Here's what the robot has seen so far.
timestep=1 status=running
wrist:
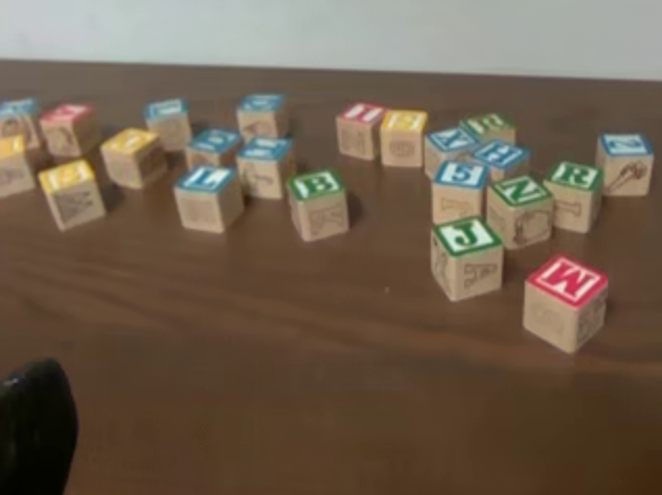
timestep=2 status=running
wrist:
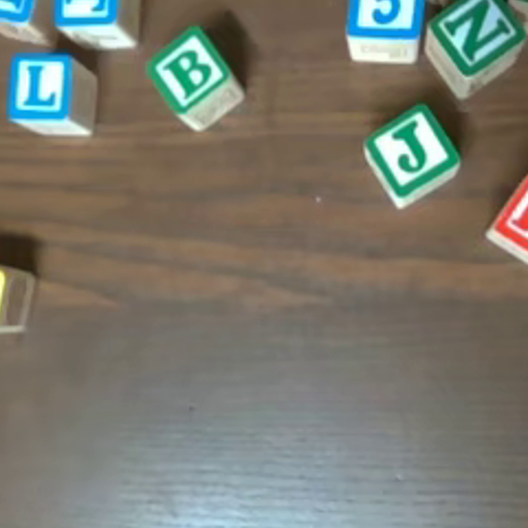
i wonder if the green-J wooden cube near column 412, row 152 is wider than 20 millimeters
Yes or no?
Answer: yes
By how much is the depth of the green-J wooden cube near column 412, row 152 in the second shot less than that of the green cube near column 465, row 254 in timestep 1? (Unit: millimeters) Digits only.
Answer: 50
